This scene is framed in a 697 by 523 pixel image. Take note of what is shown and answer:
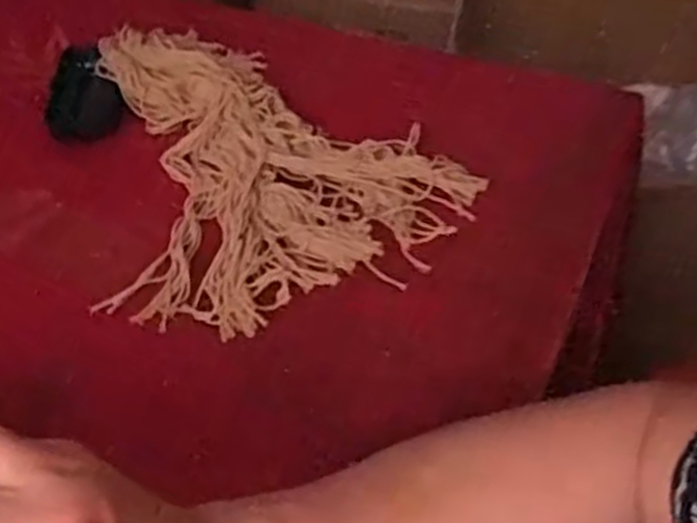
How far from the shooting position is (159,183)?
1.922ft

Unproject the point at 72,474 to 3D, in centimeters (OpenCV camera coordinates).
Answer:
(-9.1, 7.0, 25.8)

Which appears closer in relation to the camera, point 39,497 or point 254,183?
point 39,497

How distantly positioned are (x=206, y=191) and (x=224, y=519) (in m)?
0.307

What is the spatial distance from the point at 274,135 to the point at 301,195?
0.064 meters

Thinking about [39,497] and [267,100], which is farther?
[267,100]

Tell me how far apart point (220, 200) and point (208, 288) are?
0.087m

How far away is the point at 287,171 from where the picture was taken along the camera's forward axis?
0.577 metres

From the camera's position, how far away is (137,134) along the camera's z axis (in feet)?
2.072

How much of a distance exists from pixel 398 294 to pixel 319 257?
55 mm

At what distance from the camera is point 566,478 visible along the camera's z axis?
35.2 centimetres

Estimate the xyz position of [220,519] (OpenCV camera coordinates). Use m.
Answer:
(-0.050, 0.099, 0.312)

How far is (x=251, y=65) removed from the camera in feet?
2.272

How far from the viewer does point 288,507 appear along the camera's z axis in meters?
0.322

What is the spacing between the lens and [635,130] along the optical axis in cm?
70.6

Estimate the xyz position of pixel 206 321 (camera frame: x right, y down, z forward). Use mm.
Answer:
(-88, 36, 496)

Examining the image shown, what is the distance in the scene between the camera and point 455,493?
1.117ft

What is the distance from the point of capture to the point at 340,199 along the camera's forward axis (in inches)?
22.47

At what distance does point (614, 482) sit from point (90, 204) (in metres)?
0.388

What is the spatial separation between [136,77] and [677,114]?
1.577 feet
